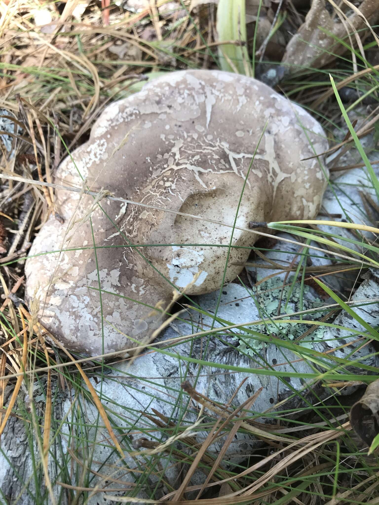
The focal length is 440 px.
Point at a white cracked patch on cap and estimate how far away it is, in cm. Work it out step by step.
Location: (186, 266)
Edges: (183, 247), (187, 285)
Span in the image = sqrt((187 - 183)^2 + (285 - 247)^2) = 38 px
Actual span ≈ 1.6 cm
Distance = focal length * actual span / span in the image = 440 * 1.6 / 38 = 18.5 cm
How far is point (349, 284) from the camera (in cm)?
21.5
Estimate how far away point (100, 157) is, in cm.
20.9
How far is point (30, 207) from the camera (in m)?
0.231
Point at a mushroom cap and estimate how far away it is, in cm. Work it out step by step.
Location: (175, 175)
Edges: (42, 316), (284, 98)
Span in the image = sqrt((284 - 42)^2 + (316 - 98)^2) = 326 px
Actual span ≈ 14.9 cm
Distance = focal length * actual span / span in the image = 440 * 14.9 / 326 = 20.1 cm
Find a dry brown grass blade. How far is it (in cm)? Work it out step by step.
Location: (88, 384)
Edges: (21, 305), (124, 456)
Span in the image = sqrt((124 - 21)^2 + (456 - 305)^2) = 183 px
Actual span ≈ 7.1 cm
Distance = focal length * actual span / span in the image = 440 * 7.1 / 183 = 17.1 cm
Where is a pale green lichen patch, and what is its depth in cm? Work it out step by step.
Location: (271, 310)
Edges: (237, 340), (315, 294)
Span in the image = sqrt((315 - 237)^2 + (340 - 294)^2) = 91 px
Actual span ≈ 4.1 cm
Distance = focal length * actual span / span in the image = 440 * 4.1 / 91 = 19.8 cm
